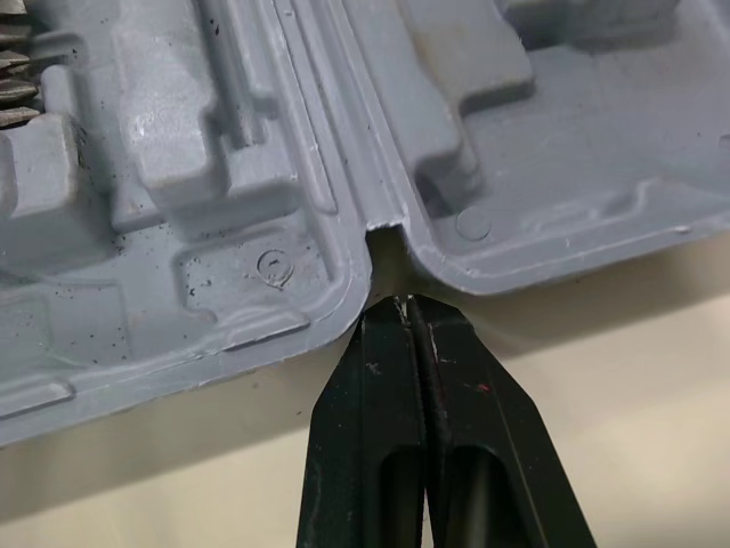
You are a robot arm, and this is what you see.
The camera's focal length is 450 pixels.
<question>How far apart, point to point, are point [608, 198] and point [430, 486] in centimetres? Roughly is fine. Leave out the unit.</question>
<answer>8</answer>
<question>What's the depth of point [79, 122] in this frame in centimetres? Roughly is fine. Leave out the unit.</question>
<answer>10</answer>
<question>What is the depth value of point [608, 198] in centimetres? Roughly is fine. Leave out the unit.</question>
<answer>11</answer>
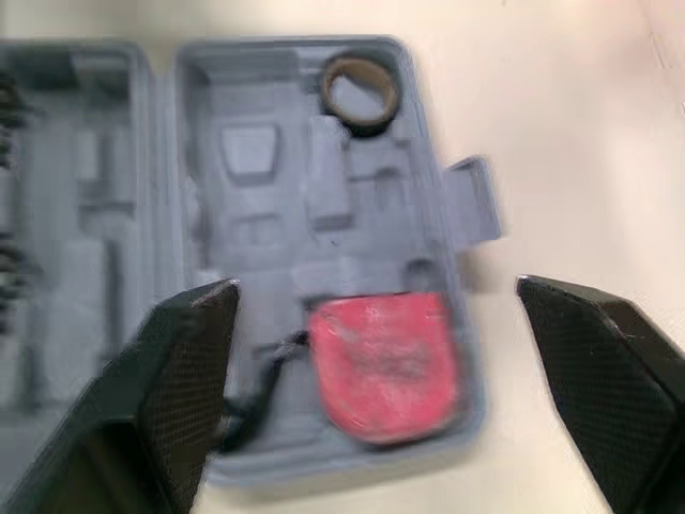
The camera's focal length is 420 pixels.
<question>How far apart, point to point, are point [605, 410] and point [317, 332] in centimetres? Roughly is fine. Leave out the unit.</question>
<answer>12</answer>
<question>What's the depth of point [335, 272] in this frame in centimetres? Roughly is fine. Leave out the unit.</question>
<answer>19</answer>
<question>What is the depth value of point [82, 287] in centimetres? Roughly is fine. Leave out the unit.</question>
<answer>17</answer>
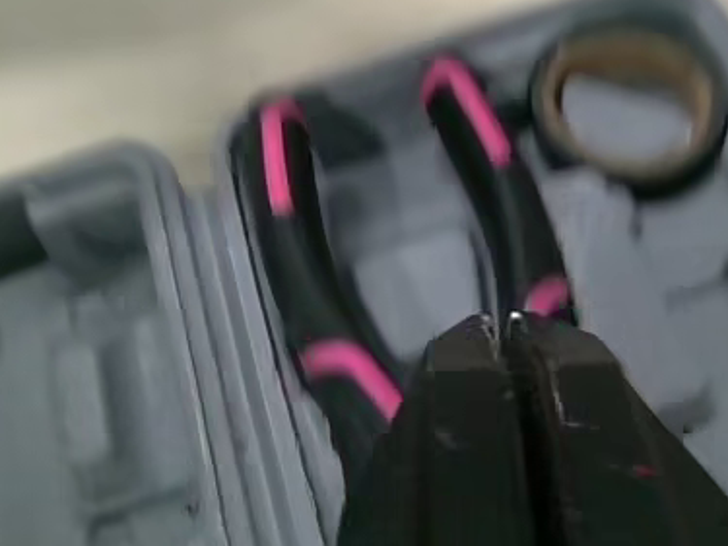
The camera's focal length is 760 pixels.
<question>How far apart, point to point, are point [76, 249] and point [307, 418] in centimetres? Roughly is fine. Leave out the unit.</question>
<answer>7</answer>
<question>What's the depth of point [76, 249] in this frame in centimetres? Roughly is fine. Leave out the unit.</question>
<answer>18</answer>
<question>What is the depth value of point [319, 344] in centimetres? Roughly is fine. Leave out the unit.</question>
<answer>15</answer>
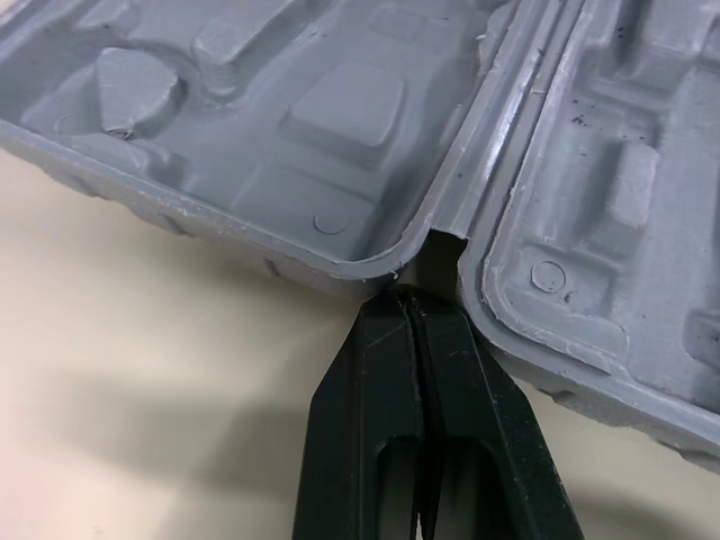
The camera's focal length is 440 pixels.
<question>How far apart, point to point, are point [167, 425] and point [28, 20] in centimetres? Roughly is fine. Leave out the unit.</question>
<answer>10</answer>
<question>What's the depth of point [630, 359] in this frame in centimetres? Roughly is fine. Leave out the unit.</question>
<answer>9</answer>
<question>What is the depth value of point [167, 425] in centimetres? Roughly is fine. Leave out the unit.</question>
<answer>9</answer>
